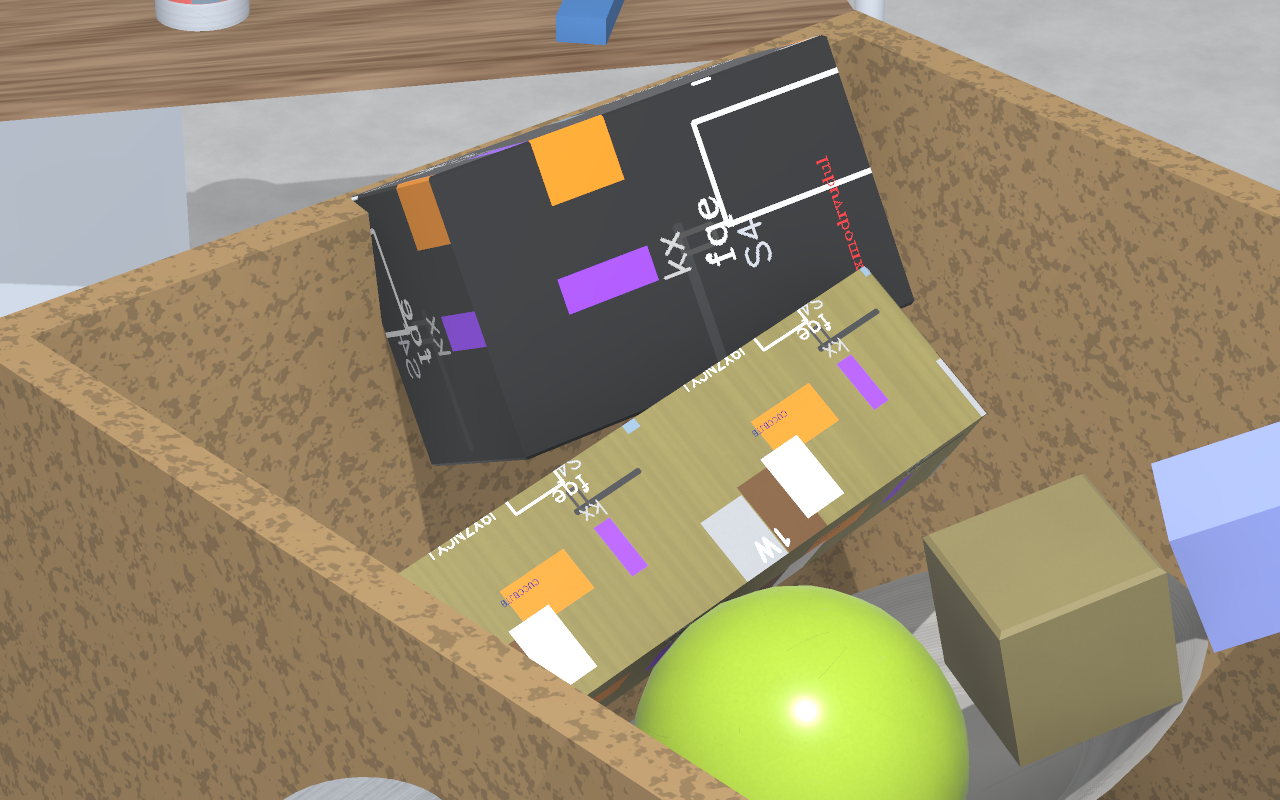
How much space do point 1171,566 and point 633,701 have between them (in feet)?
0.558

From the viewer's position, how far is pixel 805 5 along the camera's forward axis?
1928 millimetres

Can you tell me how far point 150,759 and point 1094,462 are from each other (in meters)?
0.290

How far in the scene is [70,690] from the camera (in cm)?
89.4

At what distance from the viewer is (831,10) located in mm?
1922

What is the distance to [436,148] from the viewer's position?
292.3 cm

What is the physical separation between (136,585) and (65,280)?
1713mm

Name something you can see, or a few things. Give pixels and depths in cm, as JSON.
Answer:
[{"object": "box", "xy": [622, 251], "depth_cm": 91.8}]

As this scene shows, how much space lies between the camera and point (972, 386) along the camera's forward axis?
41.22 inches

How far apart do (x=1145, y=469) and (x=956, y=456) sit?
0.075 m

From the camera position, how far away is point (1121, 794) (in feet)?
3.462

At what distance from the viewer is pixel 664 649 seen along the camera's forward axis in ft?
2.901

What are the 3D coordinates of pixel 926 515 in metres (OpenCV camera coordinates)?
(0.084, 0.034, 1.081)

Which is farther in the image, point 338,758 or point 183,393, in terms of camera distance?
point 183,393

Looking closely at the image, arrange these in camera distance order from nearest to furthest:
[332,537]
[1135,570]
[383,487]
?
[332,537], [1135,570], [383,487]

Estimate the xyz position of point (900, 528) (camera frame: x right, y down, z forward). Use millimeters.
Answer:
(77, 38, 1093)

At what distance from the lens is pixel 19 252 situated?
8.232 ft

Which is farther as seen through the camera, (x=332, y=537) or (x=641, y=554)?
(x=641, y=554)
